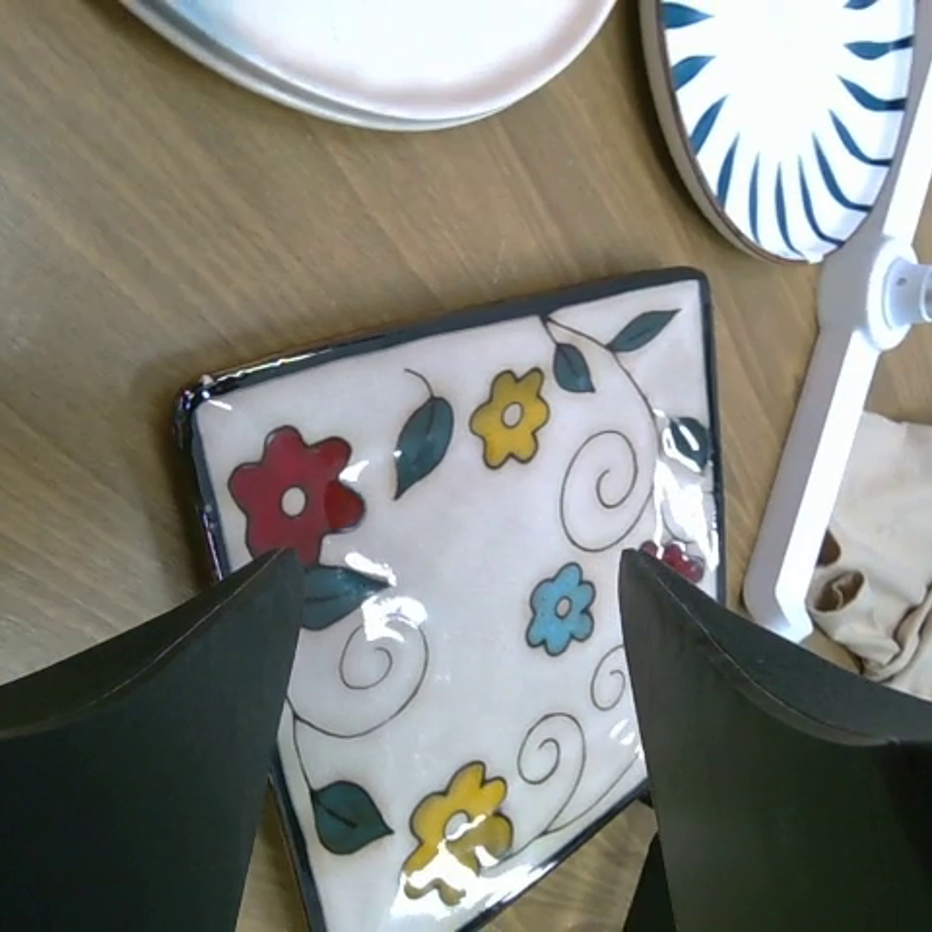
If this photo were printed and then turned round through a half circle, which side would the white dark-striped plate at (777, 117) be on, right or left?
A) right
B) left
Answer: B
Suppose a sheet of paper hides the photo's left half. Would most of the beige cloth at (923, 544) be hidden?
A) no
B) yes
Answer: A
